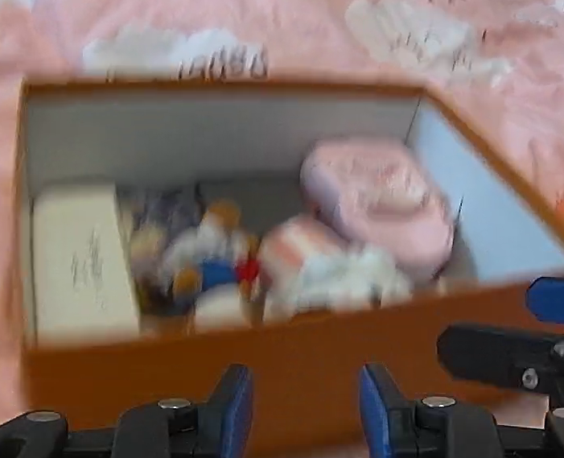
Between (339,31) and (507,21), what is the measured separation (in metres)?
0.34

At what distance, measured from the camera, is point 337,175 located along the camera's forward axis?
1.310 ft

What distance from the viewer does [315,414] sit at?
0.26 meters

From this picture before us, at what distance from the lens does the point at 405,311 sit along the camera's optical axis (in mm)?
234

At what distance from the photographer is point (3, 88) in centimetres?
42.4

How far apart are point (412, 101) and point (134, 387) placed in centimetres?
29.9

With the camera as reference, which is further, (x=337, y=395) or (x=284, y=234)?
(x=284, y=234)

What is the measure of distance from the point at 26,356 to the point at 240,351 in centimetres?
7.7

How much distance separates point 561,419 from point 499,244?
303 mm

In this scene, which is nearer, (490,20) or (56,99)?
(56,99)

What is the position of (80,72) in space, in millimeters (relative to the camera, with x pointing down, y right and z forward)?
(-130, -168, 458)

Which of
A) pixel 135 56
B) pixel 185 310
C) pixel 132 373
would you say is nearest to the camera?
pixel 132 373

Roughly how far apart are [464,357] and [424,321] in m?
0.06

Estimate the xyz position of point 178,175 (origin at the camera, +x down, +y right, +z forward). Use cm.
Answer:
(-3.5, -7.0, 38.9)

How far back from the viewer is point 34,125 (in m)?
0.33

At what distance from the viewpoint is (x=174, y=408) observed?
0.10 meters

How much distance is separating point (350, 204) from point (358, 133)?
2.56 inches

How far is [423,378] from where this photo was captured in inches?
10.42

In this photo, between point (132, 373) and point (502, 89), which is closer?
point (132, 373)

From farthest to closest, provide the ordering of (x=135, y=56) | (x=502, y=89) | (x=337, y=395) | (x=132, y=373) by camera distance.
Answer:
1. (x=502, y=89)
2. (x=135, y=56)
3. (x=337, y=395)
4. (x=132, y=373)

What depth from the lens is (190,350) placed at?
0.20 meters

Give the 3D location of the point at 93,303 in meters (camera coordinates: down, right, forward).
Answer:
(0.041, -0.104, 0.311)

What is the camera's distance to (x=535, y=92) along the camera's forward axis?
0.63 meters
